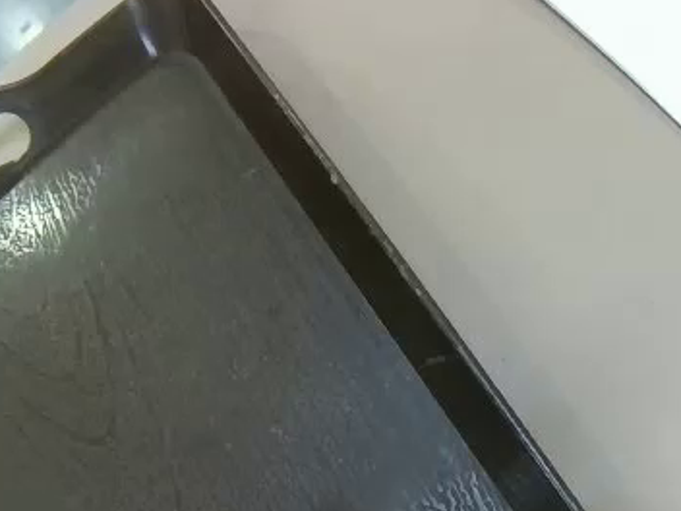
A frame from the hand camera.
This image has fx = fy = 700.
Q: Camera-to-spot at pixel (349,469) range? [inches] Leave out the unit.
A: 9.2
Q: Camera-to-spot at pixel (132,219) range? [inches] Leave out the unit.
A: 11.1
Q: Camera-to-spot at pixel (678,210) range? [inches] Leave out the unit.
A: 9.3
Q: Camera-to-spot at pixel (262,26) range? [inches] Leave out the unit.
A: 11.7
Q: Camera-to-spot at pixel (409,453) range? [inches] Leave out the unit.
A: 9.1
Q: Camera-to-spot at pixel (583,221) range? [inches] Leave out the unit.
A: 9.5
